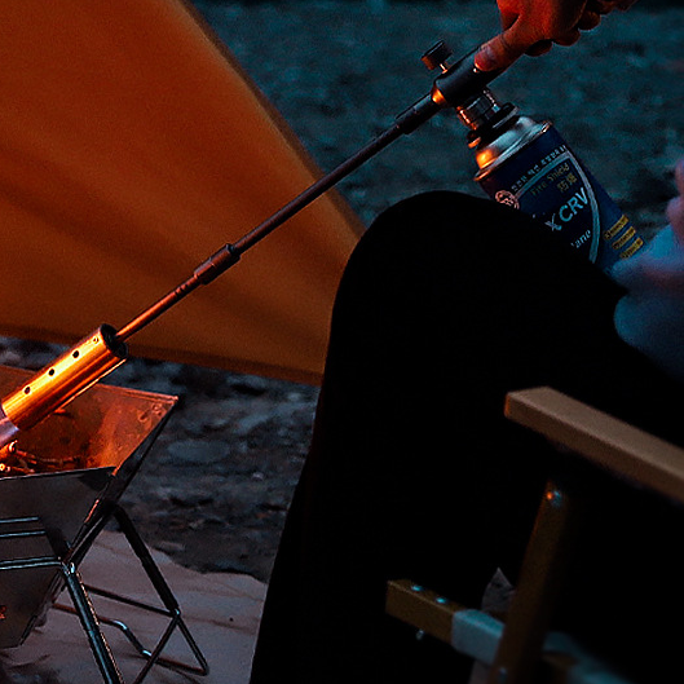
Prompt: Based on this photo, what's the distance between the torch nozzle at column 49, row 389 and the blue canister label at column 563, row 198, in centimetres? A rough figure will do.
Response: They're about 39 centimetres apart.

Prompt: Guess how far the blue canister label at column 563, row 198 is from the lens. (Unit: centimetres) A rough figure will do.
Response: About 149 centimetres from the camera.

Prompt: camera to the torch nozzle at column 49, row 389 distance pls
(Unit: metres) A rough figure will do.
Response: The camera is 1.56 metres from the torch nozzle at column 49, row 389.

